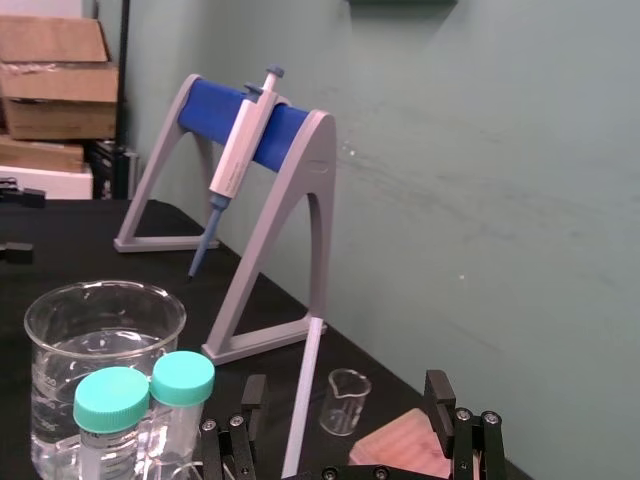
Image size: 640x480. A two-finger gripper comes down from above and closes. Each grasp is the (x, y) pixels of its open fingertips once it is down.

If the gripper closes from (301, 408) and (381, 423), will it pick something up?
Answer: Yes

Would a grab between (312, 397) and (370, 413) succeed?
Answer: Yes

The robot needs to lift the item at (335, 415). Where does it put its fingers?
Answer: [[311, 395], [371, 418]]

